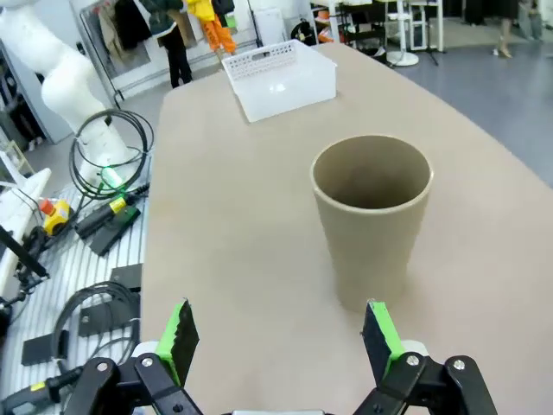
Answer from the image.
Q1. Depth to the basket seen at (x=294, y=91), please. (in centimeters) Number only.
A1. 57.0

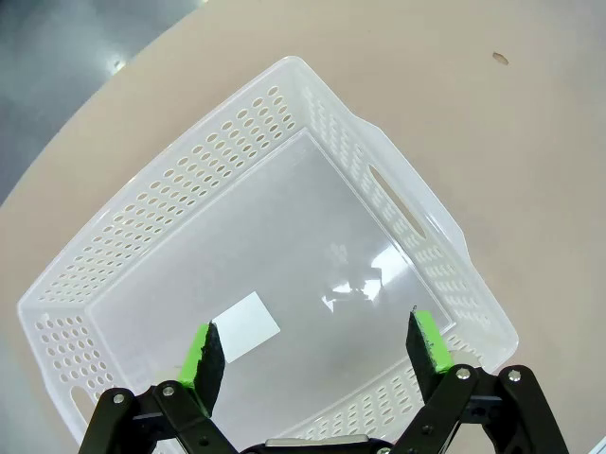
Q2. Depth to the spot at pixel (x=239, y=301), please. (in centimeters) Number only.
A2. 25.3

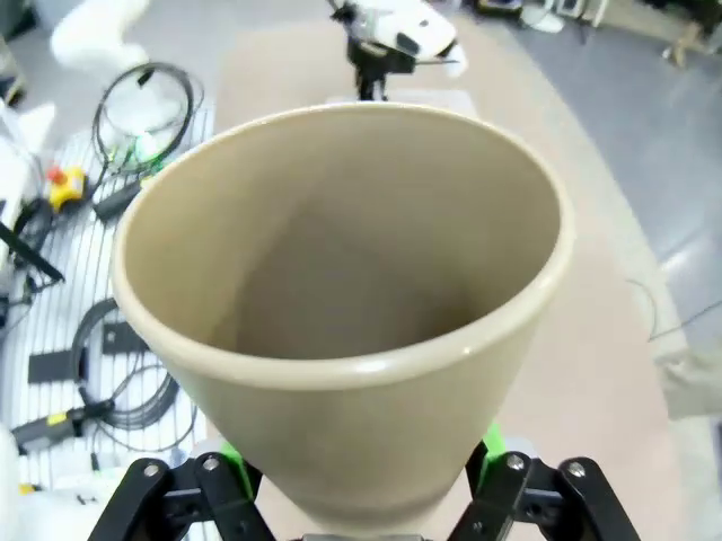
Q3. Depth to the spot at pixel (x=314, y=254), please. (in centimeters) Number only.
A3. 13.1

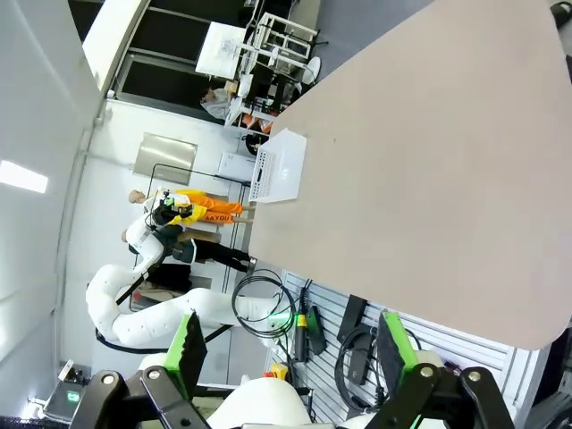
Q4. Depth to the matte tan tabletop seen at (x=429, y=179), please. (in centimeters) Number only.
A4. 48.0

